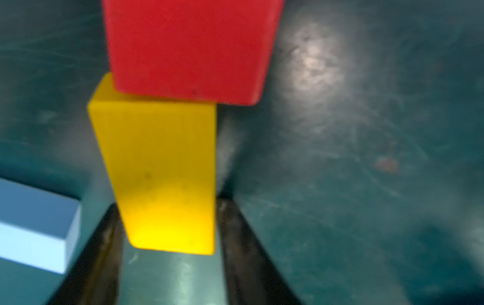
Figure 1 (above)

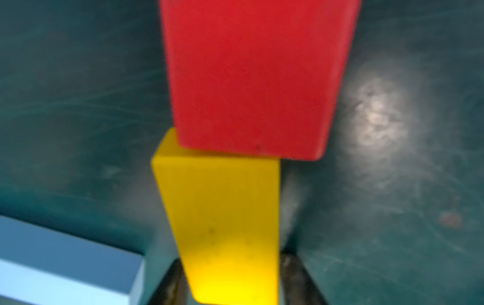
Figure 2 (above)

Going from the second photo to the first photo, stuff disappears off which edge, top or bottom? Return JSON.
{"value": "top"}
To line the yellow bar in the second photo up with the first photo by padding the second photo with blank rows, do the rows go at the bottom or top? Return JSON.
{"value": "bottom"}
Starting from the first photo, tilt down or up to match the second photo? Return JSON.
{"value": "up"}
